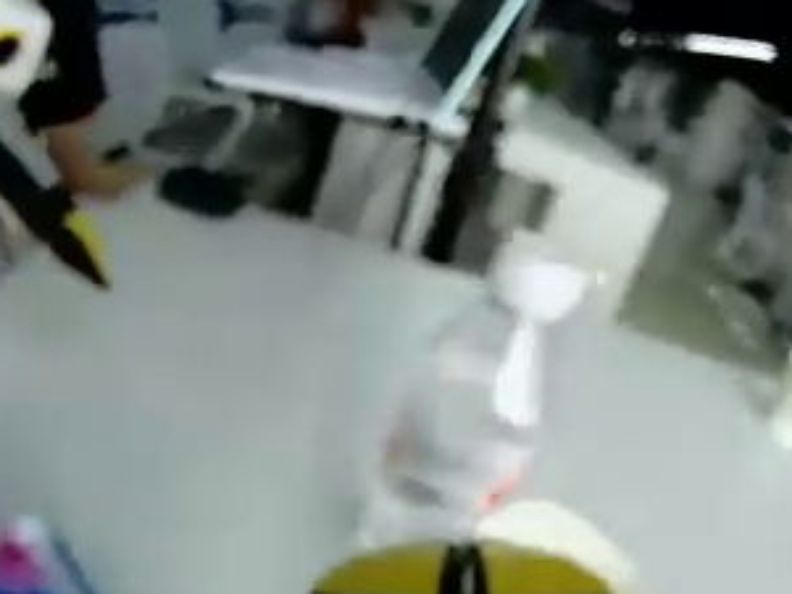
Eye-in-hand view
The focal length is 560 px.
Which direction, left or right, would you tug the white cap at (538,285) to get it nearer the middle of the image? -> Left
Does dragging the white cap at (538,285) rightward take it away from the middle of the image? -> Yes
